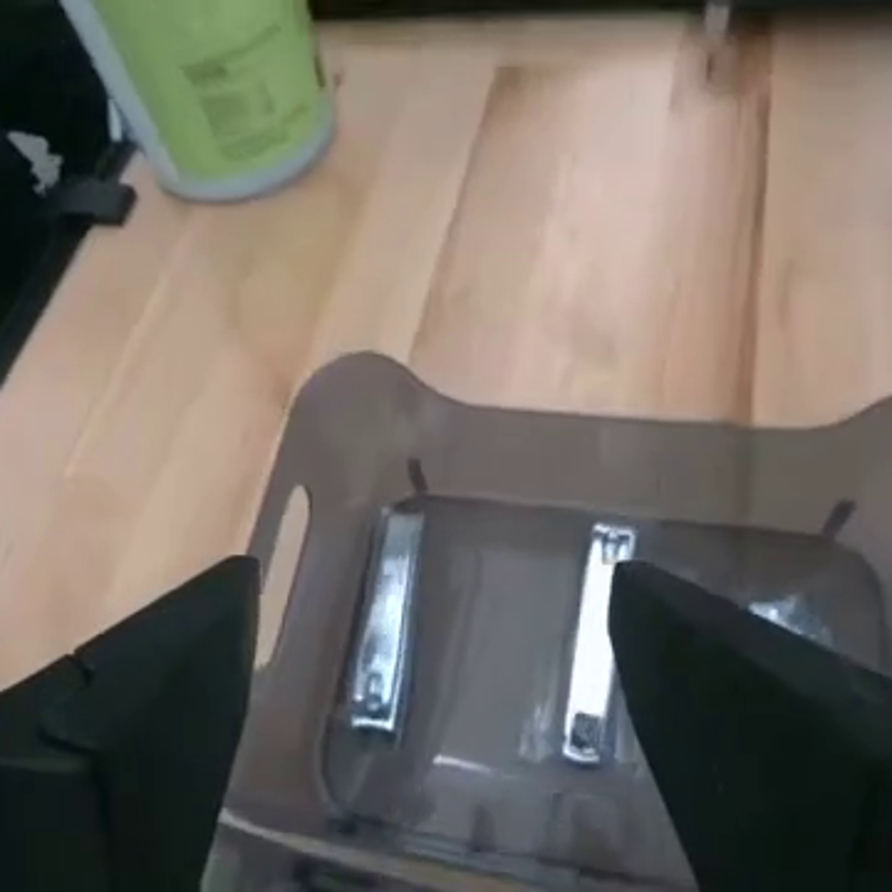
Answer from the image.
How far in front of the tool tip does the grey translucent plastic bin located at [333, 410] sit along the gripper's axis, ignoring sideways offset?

15.2 centimetres.

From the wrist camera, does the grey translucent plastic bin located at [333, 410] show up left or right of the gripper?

Left.

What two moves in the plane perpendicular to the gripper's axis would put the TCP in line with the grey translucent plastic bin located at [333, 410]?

2.4 centimetres to the left, then 2.2 centimetres down.

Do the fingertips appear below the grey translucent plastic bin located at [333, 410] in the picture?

Yes.

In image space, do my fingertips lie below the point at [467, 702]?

No.

